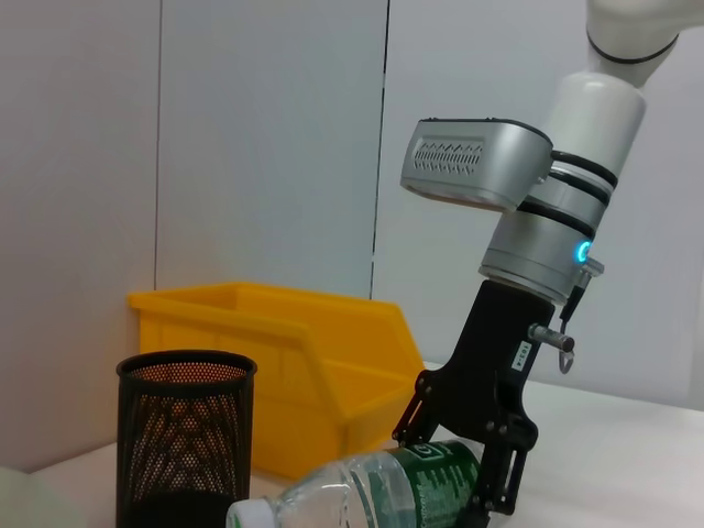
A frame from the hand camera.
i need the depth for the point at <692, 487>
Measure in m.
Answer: 0.525 meters
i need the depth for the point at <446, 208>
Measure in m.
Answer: 0.864 meters
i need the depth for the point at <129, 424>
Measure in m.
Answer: 0.380 meters
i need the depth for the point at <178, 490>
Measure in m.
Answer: 0.380 meters
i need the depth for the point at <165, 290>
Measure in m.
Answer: 0.580 meters
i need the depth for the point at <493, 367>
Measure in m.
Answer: 0.391 meters
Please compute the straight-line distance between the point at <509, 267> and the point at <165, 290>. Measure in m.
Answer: 0.312 meters
